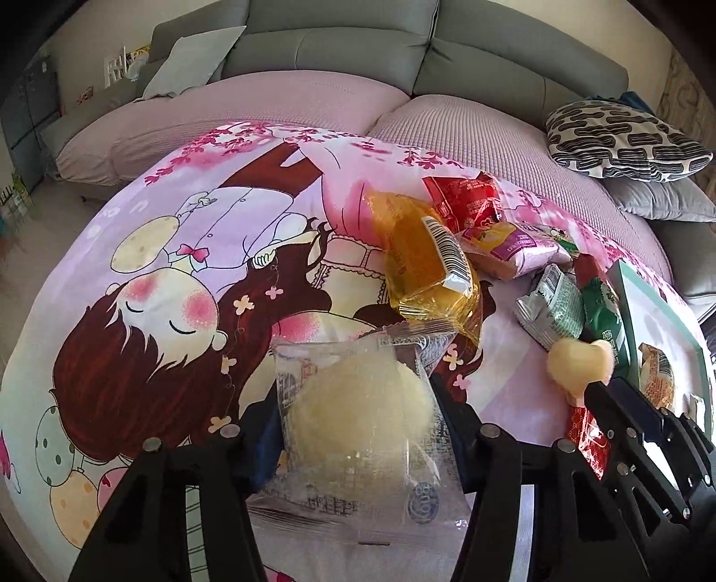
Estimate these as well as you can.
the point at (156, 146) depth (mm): 430
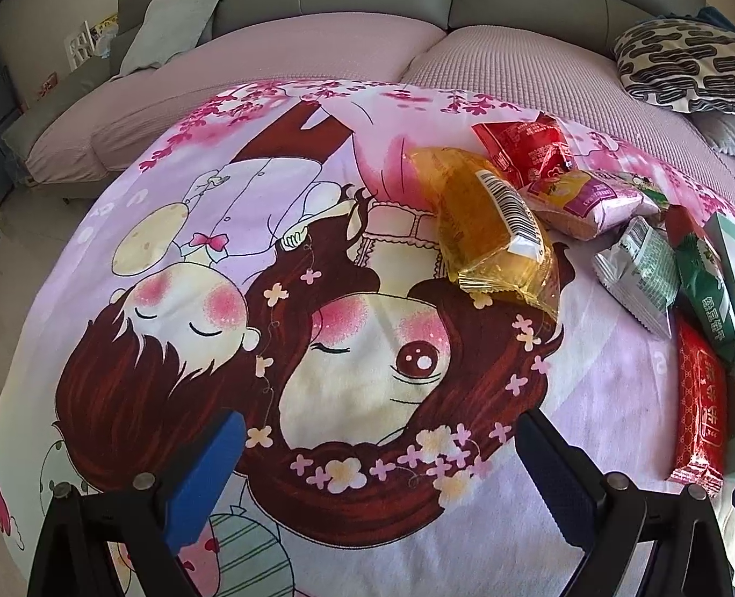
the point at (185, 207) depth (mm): 205
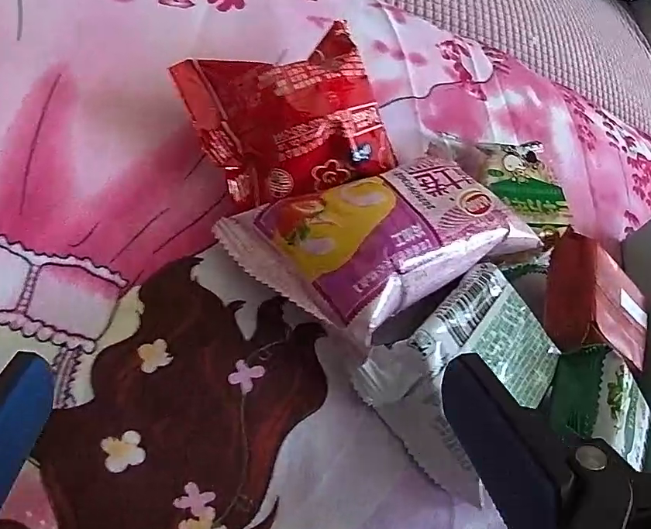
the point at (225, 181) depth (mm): 171
